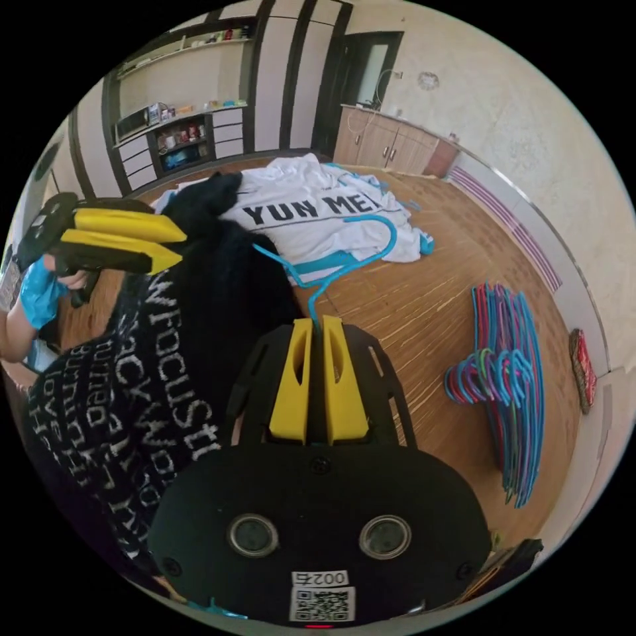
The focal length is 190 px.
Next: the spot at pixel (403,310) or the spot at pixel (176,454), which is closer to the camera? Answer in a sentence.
The spot at pixel (176,454) is closer.
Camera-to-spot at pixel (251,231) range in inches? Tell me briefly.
Maybe 14.8 inches.
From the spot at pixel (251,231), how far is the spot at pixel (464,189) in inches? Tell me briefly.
Roughly 75.3 inches in a straight line.
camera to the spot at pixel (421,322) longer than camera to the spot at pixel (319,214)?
no
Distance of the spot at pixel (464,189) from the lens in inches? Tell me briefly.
Approximately 43.9 inches.
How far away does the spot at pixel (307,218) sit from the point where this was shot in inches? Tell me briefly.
17.0 inches.
